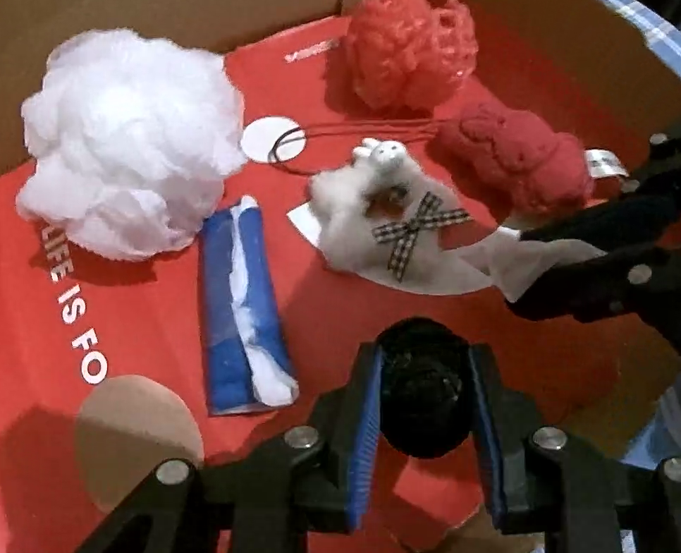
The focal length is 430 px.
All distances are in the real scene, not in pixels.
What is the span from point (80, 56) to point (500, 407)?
18.4 centimetres

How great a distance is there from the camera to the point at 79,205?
131 mm

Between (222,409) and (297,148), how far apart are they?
0.123 meters

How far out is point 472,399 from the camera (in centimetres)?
10.1

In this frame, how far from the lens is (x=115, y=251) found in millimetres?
145

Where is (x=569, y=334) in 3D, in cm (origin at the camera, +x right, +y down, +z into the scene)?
(9.5, 2.6, 16.1)

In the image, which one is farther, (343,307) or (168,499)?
(343,307)

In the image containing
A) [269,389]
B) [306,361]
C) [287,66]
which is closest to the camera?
[269,389]

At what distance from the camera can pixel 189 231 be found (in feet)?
0.531

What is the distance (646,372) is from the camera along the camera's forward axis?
0.423ft

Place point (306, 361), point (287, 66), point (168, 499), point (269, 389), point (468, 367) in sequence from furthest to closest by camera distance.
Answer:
point (287, 66), point (306, 361), point (269, 389), point (468, 367), point (168, 499)

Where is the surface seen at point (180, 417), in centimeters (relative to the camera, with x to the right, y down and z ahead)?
(-5.8, 5.0, 14.1)

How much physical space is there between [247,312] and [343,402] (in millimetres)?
59

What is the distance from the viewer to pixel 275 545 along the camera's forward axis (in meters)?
0.057

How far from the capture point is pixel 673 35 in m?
0.280

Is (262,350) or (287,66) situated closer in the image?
(262,350)

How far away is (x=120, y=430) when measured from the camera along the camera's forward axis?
13.5cm

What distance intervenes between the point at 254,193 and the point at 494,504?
0.512 feet

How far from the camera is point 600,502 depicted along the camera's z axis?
54 mm

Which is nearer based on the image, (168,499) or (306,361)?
(168,499)

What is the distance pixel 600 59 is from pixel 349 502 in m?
0.225

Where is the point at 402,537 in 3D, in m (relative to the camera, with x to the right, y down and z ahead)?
(0.016, 0.087, 0.124)

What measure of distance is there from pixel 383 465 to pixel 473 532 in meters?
0.039
